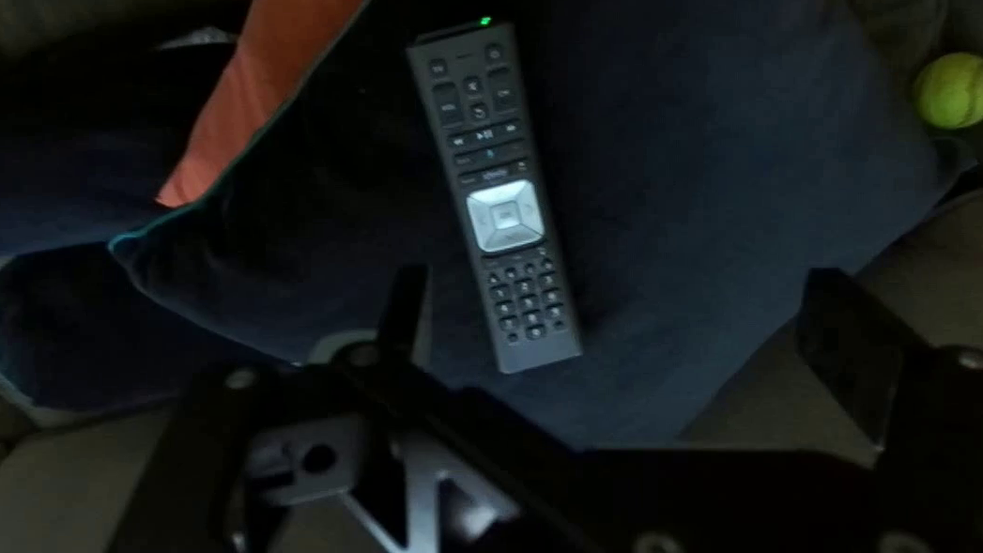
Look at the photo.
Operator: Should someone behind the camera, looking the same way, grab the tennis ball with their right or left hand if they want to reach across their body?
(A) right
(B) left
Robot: (B) left
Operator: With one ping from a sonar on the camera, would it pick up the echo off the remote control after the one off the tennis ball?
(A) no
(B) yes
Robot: (A) no
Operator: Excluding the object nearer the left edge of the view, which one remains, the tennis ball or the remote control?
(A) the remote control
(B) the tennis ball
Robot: (B) the tennis ball
